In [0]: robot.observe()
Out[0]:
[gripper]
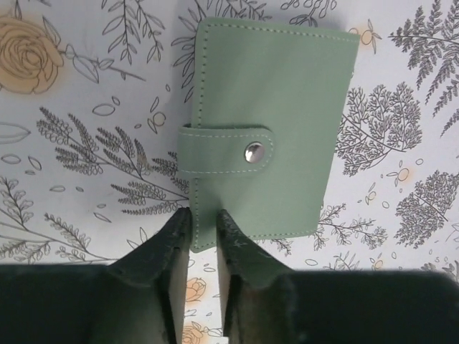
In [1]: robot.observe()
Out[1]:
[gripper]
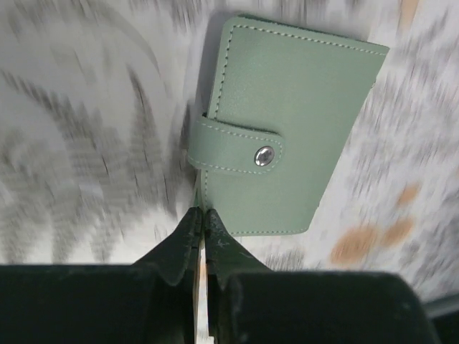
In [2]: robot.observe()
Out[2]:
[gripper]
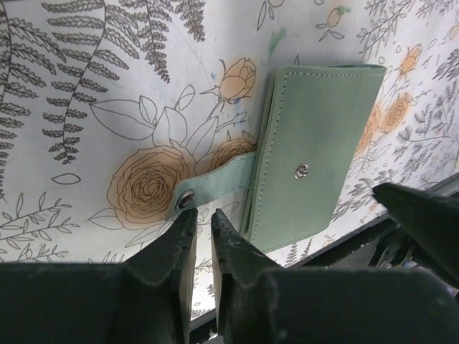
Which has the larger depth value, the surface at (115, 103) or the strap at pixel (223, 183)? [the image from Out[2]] the strap at pixel (223, 183)
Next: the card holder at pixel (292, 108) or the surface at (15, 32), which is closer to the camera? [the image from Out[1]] the surface at (15, 32)
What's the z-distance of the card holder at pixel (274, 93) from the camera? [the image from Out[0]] approx. 13.6 cm
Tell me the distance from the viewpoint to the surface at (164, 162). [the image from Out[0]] approx. 14.1 cm
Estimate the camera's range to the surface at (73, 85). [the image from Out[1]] approx. 11.1 cm
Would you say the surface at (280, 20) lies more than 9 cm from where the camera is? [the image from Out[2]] yes
